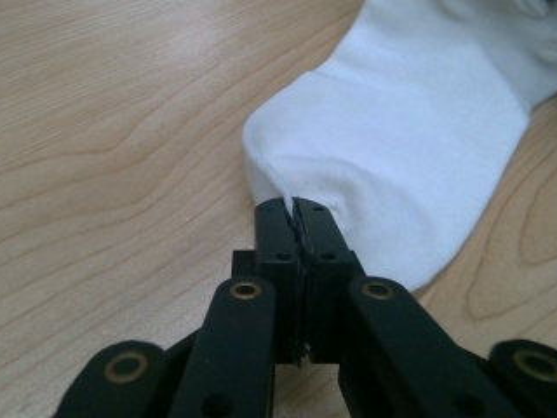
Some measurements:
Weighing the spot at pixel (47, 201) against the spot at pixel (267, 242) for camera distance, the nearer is the spot at pixel (267, 242).
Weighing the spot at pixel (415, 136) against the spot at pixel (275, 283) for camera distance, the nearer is the spot at pixel (275, 283).
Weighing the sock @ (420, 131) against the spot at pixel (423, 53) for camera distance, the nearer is the sock @ (420, 131).
